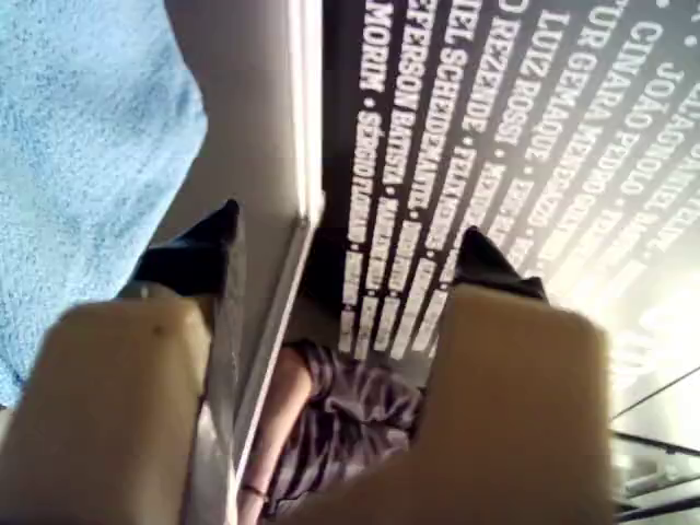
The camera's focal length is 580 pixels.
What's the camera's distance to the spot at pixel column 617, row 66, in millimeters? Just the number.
591
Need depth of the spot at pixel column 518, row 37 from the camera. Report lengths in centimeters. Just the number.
59.2
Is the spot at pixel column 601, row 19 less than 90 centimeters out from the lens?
yes
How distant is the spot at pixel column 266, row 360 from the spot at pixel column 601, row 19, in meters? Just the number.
0.523
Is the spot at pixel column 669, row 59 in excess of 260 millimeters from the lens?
yes
